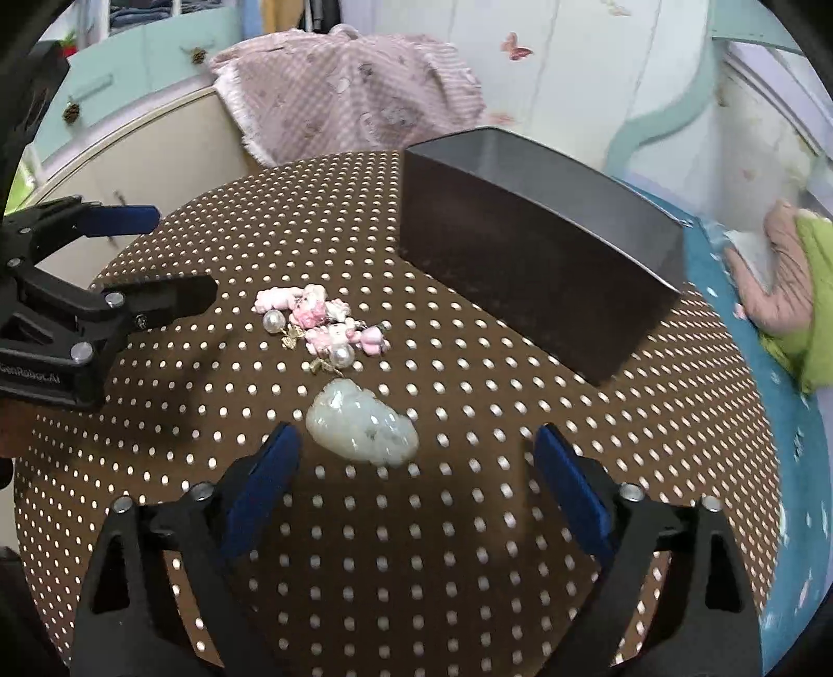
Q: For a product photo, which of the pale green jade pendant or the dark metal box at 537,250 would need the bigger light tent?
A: the dark metal box
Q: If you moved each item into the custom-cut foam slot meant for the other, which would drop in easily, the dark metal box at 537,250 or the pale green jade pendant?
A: the pale green jade pendant
